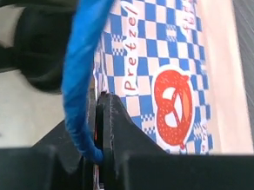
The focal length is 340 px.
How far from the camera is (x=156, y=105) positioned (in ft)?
0.638

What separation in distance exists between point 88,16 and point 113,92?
103mm

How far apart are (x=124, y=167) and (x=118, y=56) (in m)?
0.132

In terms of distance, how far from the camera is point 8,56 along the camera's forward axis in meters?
0.261

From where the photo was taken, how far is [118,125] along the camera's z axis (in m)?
0.104

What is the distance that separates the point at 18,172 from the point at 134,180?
0.037ft

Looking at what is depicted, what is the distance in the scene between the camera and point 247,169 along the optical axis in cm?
3.5

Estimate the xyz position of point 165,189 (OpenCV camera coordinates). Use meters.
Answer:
(0.004, 0.009, 0.034)

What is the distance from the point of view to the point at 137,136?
9.6 cm

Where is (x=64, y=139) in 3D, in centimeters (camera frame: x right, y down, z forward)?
(-1.7, 1.2, 9.2)

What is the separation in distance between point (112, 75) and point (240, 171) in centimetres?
12.6

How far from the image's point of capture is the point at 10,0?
0.546ft

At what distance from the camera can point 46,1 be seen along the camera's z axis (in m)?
0.202

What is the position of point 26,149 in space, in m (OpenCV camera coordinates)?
(-0.010, 0.006, 0.035)

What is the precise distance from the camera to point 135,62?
0.588ft

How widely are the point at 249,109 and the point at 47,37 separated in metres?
0.306

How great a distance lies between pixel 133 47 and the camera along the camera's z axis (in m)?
0.180
